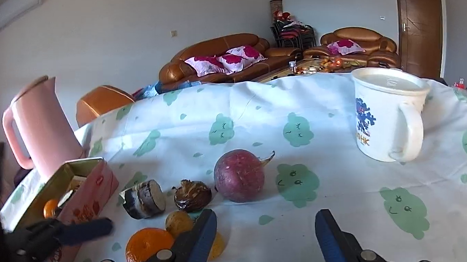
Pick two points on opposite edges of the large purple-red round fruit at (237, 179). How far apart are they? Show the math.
Actual span ≈ 4.9 cm
Edge pixels: (230, 200), (248, 150)
Span in the image = √((248 − 230)² + (200 − 150)²) = 53 px
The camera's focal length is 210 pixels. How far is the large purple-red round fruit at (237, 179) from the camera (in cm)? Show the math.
Depth = focal length × actual span ÷ span in the image = 210 × 4.9 ÷ 53 = 19.4 cm
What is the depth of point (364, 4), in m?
2.738
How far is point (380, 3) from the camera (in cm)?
255.3
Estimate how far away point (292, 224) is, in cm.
17.7
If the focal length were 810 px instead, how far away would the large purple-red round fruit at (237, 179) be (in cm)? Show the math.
Depth = focal length × actual span ÷ span in the image = 810 × 4.9 ÷ 53 = 74.9 cm
